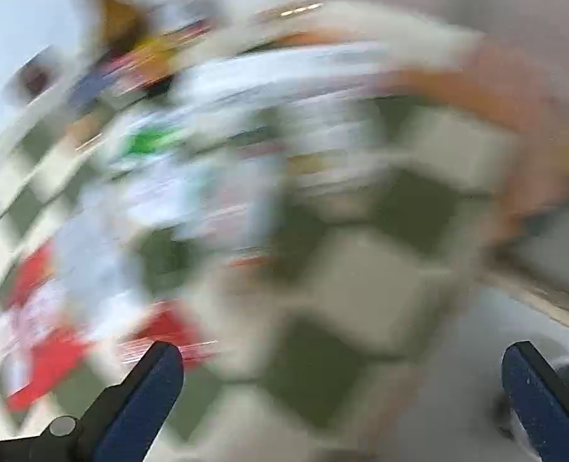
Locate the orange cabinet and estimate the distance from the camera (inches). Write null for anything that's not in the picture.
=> null
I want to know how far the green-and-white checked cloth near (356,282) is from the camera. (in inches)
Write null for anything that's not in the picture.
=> 11.2
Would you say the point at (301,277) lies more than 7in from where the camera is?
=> yes
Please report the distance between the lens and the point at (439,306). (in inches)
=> 10.4
